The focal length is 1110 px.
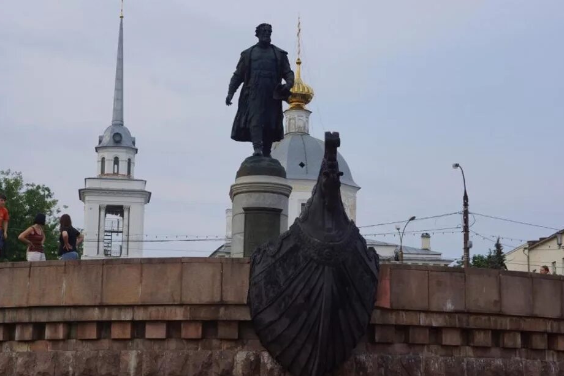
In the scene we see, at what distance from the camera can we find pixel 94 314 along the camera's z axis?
38.9 feet

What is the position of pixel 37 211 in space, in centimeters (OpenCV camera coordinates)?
(-1049, 101, 4779)

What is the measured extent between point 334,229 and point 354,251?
30 cm

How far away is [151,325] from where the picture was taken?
11663mm

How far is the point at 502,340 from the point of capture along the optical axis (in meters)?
12.5

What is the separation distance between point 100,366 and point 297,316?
2.24 metres

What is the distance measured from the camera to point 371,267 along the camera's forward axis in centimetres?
1143

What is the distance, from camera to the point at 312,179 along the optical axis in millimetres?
68942

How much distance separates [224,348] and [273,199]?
4.39m

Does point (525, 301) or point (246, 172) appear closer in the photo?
point (525, 301)

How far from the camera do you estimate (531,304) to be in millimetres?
12635

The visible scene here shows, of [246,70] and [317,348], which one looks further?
[246,70]

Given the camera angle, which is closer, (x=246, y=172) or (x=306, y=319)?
(x=306, y=319)

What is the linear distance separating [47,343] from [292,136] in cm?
5879

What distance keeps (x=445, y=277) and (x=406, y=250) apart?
185ft

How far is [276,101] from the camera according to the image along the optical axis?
15638 millimetres

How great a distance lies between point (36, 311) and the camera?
12.2 metres

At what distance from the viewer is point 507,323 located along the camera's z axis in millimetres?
12463

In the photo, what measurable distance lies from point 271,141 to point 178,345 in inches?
204

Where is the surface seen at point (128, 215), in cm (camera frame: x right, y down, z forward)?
(-1061, 188, 7685)

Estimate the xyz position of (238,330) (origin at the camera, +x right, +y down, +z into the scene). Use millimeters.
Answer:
(-448, 1485, 11549)
